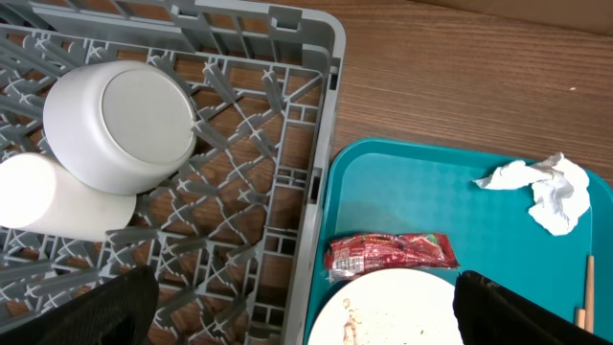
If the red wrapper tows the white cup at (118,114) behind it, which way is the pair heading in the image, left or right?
Right.
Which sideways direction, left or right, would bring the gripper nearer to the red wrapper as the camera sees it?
Right.
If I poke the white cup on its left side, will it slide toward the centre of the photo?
Yes.
